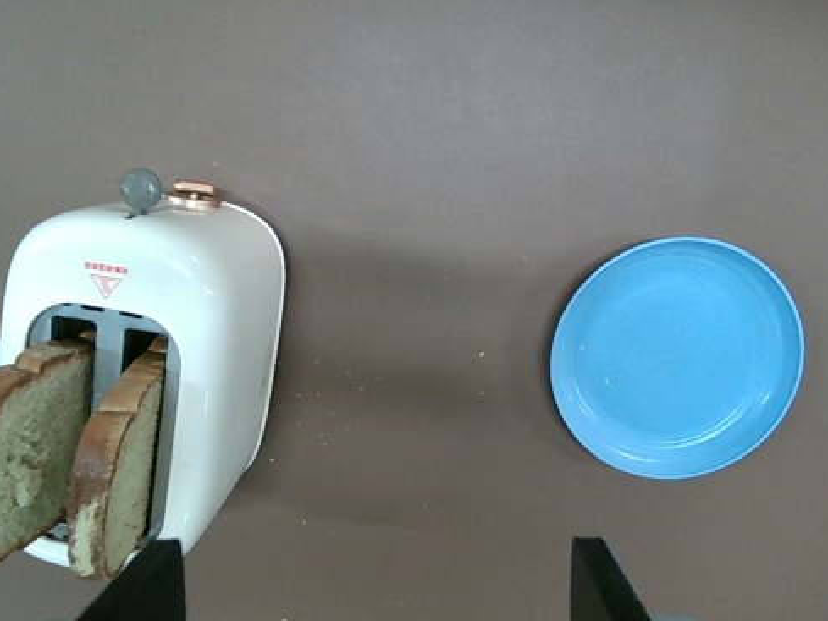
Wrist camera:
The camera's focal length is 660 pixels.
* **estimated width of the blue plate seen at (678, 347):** 199mm.
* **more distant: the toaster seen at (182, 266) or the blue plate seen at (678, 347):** The blue plate.
